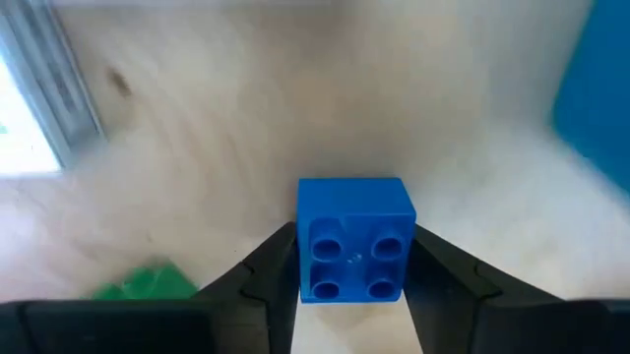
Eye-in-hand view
Is the small blue studded plastic block located at x=355, y=210 more than 7 centimeters in width? Return a boolean.
False

